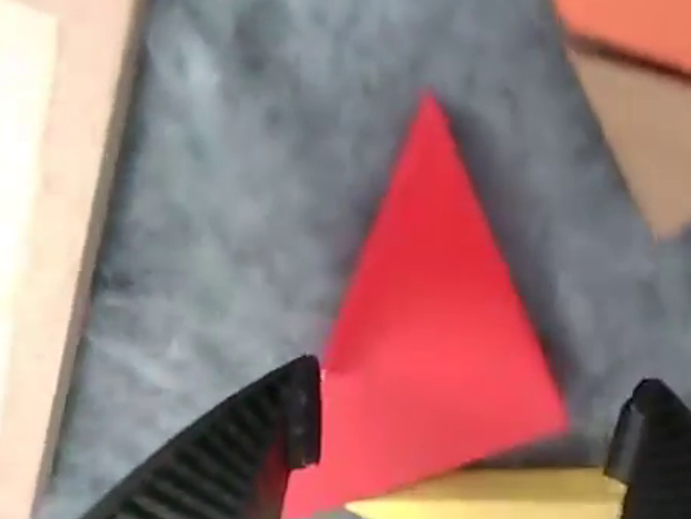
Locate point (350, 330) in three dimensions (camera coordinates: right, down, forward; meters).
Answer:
(0.001, 0.013, 0.126)

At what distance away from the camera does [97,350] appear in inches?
5.54

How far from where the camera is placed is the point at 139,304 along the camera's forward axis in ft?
0.44

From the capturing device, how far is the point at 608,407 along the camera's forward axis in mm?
139

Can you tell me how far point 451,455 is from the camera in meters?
0.14

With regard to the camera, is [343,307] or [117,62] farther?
[343,307]

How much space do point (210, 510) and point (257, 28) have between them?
0.07 meters

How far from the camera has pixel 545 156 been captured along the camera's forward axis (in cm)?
11.6

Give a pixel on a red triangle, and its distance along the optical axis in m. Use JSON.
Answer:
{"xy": [437, 318], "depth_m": 0.123}

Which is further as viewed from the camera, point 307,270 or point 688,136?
point 307,270

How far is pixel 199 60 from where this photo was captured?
0.365 feet

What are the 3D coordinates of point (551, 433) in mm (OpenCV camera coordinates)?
(42, 36, 143)

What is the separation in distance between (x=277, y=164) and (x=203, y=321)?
36mm

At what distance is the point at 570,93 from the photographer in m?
0.11

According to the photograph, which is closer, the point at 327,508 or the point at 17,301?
the point at 17,301

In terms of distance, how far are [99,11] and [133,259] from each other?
4.7 centimetres

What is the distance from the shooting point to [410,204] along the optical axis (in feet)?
0.37

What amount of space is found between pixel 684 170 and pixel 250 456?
0.255ft
